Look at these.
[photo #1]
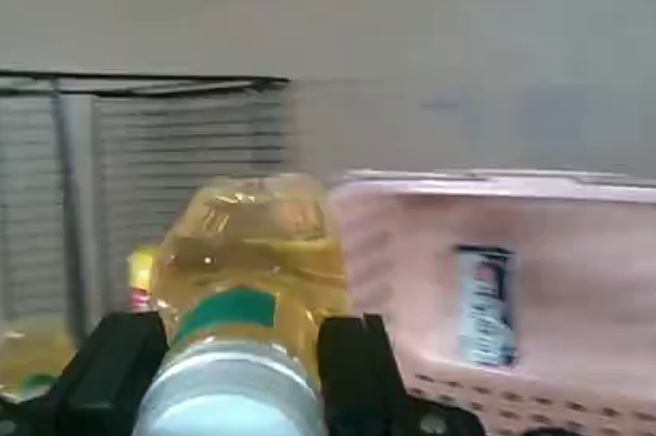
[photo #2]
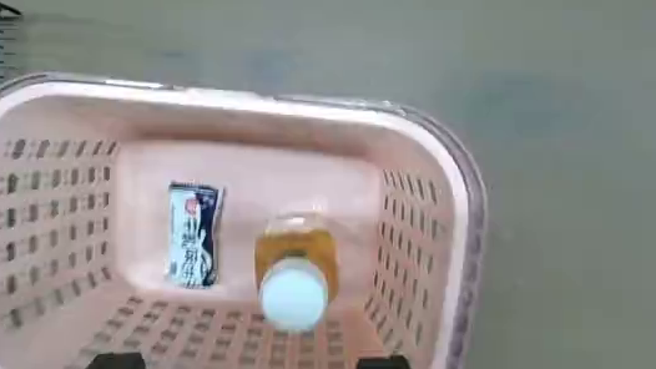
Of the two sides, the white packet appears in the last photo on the left.
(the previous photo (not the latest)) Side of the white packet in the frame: right.
